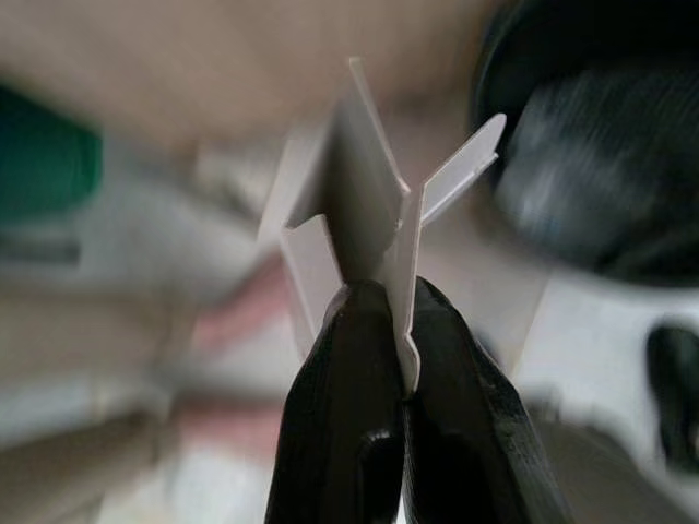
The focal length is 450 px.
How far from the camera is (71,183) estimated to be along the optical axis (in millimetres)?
831

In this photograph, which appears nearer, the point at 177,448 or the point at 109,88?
the point at 109,88

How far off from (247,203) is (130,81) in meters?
0.304

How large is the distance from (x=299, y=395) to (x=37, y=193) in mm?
952

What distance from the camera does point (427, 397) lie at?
0.060 metres

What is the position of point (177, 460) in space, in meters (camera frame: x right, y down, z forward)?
(-0.280, 0.317, 0.705)

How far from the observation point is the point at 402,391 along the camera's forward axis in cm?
6.2

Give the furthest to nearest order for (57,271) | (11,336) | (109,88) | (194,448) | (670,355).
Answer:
(57,271) → (194,448) → (670,355) → (109,88) → (11,336)

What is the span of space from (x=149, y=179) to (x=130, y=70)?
0.437 metres

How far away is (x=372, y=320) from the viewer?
71 millimetres

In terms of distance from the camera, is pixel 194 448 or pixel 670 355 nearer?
pixel 670 355

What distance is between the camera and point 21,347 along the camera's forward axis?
0.383 metres

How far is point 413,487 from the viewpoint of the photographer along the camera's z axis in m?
0.064

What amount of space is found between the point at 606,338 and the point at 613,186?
0.687ft

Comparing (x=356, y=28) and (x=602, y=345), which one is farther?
(x=602, y=345)

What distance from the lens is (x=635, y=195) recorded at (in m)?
0.501

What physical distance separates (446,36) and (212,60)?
24.1cm

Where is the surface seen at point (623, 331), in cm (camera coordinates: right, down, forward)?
(36.2, 9.2, 58.7)

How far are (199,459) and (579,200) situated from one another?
0.665 m

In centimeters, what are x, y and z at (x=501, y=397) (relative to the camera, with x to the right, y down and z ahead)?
(2.1, 1.9, 6.1)

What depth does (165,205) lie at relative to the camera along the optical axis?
0.812 meters

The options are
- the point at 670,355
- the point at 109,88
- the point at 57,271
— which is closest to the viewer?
the point at 109,88

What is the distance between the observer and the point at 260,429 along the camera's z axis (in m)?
0.630
